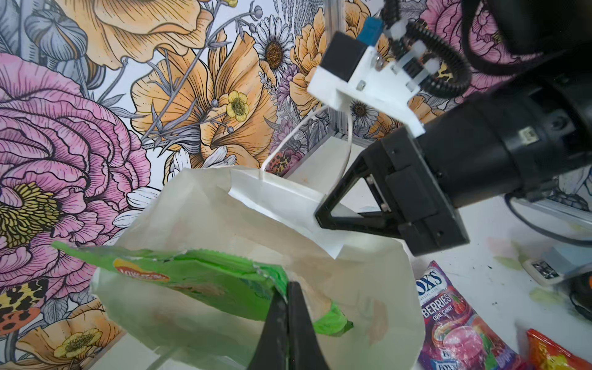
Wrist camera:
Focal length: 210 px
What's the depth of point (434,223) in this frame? 4.3 inches
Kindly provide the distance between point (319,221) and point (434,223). 4.0 inches
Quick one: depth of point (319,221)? 7.7 inches
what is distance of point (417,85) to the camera 5.5 inches
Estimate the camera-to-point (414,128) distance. 5.1 inches
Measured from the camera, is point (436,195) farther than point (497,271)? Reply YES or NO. NO
